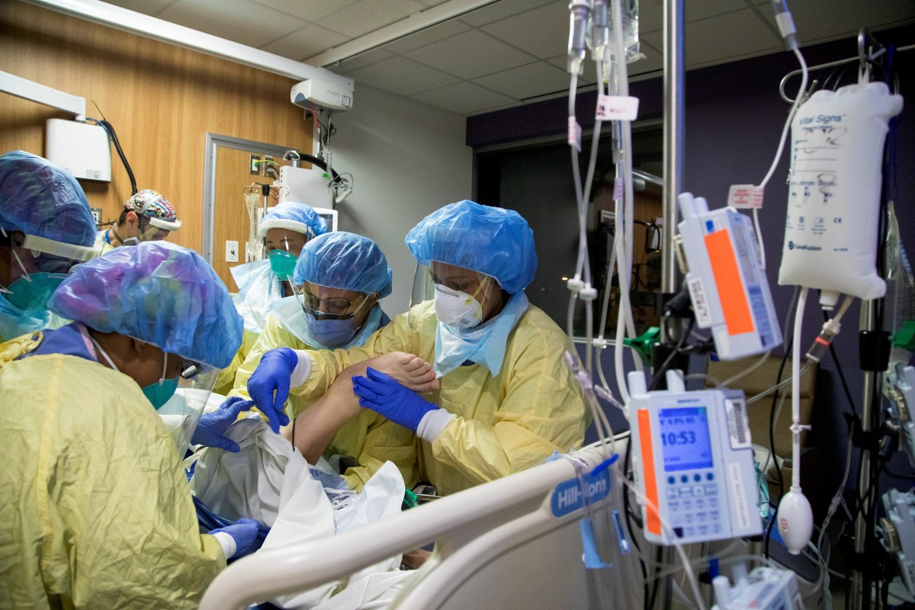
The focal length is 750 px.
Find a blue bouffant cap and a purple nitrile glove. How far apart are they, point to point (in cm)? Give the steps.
Blue bouffant cap: at (155, 302), depth ≈ 112.5 cm
Purple nitrile glove: at (390, 399), depth ≈ 149.0 cm
Difference across the image ≈ 37.1 cm
Depth difference = 149.0 − 112.5 = 36.5 cm
Distance = √(difference across the image² + depth difference²) = √(37.1² + 36.5²) = 52.0 cm
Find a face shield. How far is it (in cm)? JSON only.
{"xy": [187, 402], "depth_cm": 128.9}
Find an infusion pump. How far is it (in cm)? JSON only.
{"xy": [692, 463], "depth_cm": 82.1}
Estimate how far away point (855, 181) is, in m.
0.90
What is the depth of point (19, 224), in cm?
156.7
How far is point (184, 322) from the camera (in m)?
1.16
